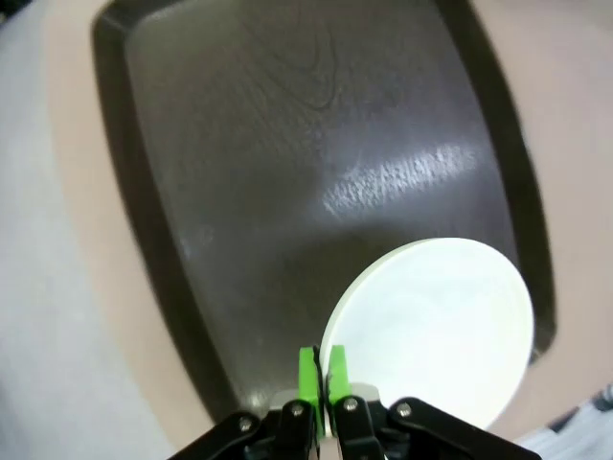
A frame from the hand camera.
[request] Tell me the distance from the viewpoint to point column 471, row 141. (Unit: centimeters) Roughly is fine. Format: JSON
[reply] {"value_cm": 23}
[request] How much distance lies between the dark tray at column 288, row 172 and point column 180, row 299, point to point, in centimeters? Roughly is fine. Format: JSON
[reply] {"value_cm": 12}
[request] Which one is deeper in the image, point column 601, row 247 or point column 439, row 348? Format: JSON
[reply] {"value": "point column 601, row 247"}
[request] Say the depth of point column 524, row 40. (Unit: centimeters) Roughly is fine. Format: JSON
[reply] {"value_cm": 22}
[request] What is the distance between the camera and the dark tray at column 288, row 172, in centimeters? Roughly is fine. Format: JSON
[reply] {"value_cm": 24}
[request] Now find how far point column 439, row 348 is from point column 524, row 40. (Unit: centimeters) Roughly is fine. Format: JSON
[reply] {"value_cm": 26}
[request] I'd like the distance from the camera to point column 442, row 55. (Unit: centimeters) Roughly is fine. Format: JSON
[reply] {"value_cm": 22}
